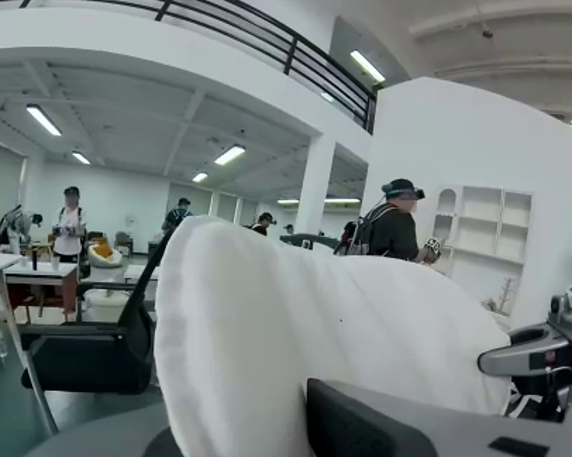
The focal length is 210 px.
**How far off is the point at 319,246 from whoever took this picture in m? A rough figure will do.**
1.8 metres.

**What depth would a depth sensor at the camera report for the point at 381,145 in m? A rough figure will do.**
2.9 metres.

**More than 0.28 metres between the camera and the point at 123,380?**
Yes.

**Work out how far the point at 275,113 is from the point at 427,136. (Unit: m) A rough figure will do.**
1.8 metres.

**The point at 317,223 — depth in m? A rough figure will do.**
2.6 metres.

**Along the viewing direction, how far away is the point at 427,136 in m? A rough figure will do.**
2.3 metres.

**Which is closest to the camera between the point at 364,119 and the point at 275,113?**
The point at 275,113.

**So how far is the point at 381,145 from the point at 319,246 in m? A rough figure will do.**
2.1 metres.

